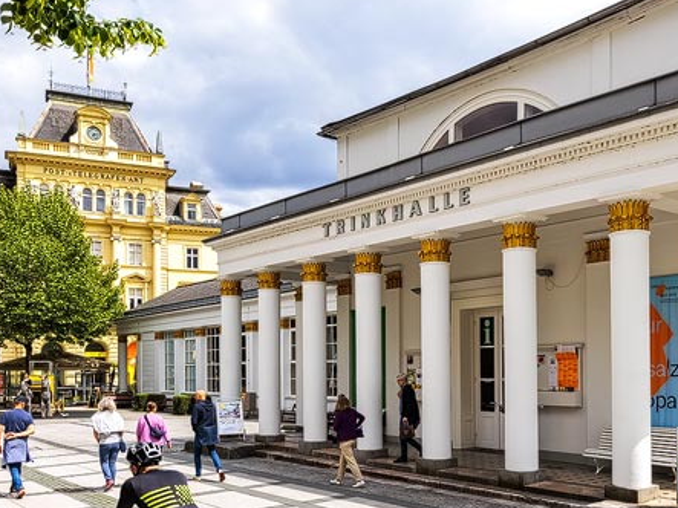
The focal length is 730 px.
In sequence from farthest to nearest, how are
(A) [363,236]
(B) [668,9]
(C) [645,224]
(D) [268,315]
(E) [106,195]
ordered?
(E) [106,195]
(D) [268,315]
(A) [363,236]
(B) [668,9]
(C) [645,224]

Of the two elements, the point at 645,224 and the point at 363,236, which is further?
the point at 363,236

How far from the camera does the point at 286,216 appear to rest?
17.9 m

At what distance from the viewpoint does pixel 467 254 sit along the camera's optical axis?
665 inches

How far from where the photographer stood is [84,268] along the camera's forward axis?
36.3 metres

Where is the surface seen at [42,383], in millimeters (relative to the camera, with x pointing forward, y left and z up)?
(34830, 14006, -6230)

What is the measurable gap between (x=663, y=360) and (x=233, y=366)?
11.6 meters

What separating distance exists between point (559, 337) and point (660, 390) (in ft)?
8.15

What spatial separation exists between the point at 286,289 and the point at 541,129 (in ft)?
58.8

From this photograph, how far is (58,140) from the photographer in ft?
183

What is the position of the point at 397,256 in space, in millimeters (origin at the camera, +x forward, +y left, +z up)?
(18706, -1514, -111)

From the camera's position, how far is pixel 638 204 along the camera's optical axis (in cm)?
1051

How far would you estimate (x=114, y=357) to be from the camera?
52430 millimetres

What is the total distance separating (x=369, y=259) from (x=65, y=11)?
1032cm

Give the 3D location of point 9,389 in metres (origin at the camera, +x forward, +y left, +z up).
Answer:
(37.55, 16.72, -7.02)

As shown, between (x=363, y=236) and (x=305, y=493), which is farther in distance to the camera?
(x=363, y=236)

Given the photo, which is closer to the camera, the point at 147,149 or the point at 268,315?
the point at 268,315

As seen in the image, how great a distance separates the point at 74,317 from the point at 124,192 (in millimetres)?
23458

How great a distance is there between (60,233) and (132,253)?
18.7m

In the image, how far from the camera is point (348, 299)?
2082 centimetres

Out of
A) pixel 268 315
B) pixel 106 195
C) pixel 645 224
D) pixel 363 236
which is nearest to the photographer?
pixel 645 224

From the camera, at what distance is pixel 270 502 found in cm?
1192

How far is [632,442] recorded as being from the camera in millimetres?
10137
